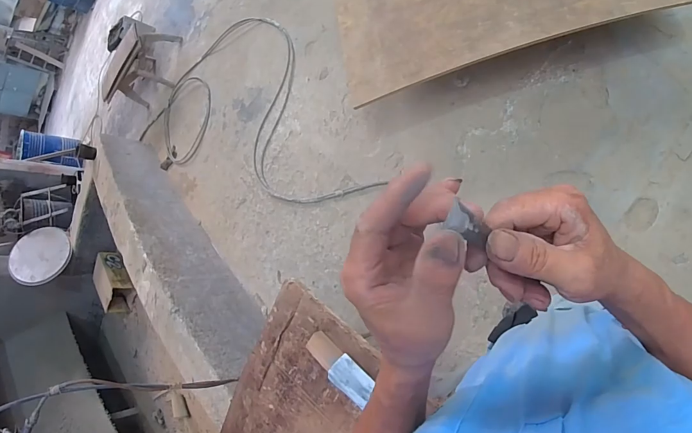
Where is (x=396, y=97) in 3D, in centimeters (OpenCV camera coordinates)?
(19.2, -48.2, 153.8)

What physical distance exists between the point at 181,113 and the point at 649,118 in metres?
2.561

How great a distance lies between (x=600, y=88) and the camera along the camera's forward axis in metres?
1.107

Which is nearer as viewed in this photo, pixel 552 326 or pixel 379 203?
pixel 379 203

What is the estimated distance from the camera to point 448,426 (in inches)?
9.83

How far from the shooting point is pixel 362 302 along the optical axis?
226mm

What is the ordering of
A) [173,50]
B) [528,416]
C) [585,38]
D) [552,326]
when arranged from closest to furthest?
[528,416], [552,326], [585,38], [173,50]

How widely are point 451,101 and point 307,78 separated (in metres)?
0.738

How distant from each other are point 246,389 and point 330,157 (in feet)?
3.397

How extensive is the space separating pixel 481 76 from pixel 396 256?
52.61 inches

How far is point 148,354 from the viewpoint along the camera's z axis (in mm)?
2361

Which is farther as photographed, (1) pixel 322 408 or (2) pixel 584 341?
(1) pixel 322 408

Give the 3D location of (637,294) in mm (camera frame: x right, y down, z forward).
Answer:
(197, 54, 212)

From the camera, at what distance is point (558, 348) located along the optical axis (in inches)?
12.67

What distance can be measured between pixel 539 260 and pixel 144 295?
182.6cm

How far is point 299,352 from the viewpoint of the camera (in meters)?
0.933

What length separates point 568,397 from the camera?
234mm

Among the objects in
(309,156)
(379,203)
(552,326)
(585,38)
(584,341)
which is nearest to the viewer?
(379,203)

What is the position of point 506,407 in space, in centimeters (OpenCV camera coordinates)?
(11.4, 14.4, 25.3)

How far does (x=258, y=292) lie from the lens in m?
1.912

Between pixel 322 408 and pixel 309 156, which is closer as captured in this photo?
pixel 322 408

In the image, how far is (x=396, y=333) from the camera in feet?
0.727

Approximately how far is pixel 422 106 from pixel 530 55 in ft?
1.517
